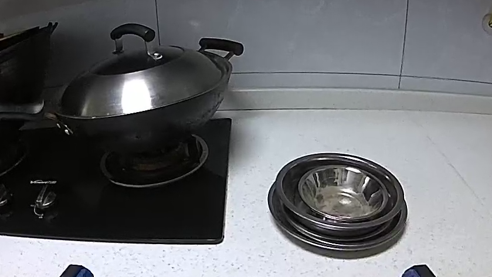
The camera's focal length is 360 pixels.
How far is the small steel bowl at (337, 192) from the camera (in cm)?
52.1
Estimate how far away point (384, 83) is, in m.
0.819
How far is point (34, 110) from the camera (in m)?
0.452
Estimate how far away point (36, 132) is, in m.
0.780
